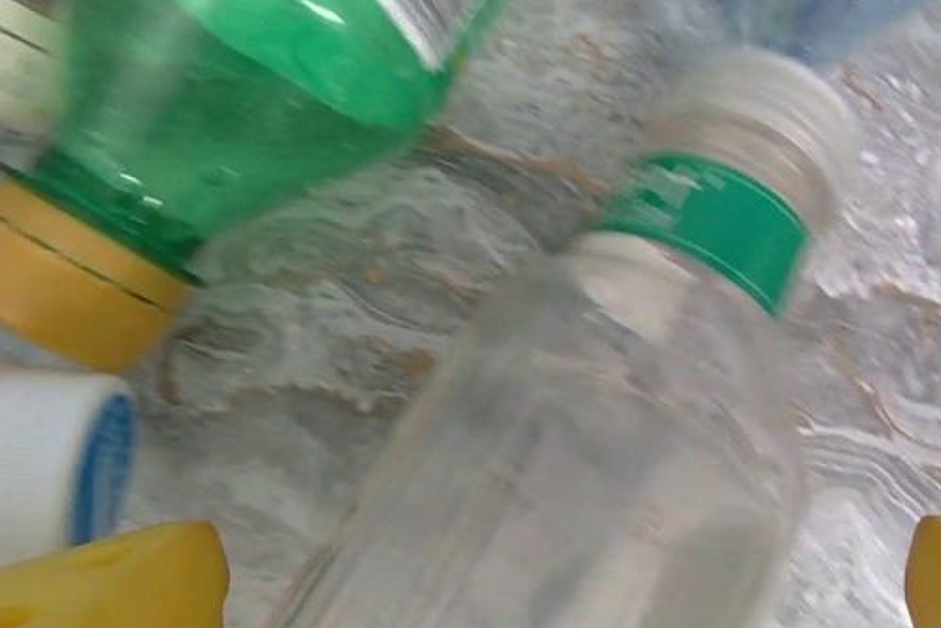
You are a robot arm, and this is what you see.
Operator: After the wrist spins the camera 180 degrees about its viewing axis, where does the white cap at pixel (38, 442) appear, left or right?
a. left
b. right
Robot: b.
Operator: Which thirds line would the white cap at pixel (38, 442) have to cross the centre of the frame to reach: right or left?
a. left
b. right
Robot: b.
